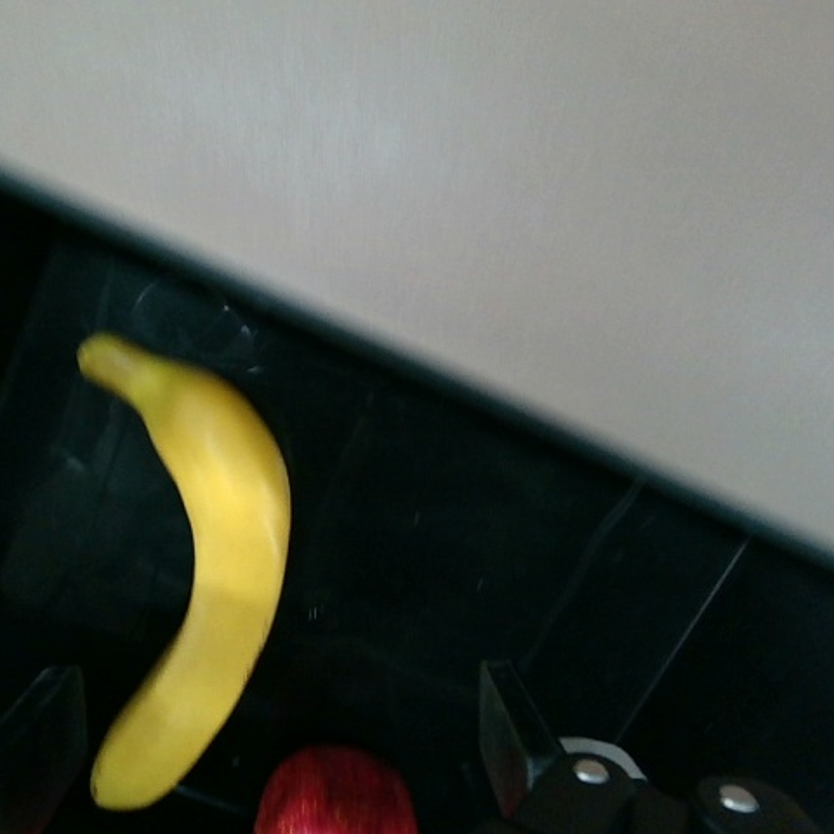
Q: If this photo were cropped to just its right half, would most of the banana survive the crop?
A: No
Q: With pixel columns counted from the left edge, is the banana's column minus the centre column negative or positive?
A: Negative
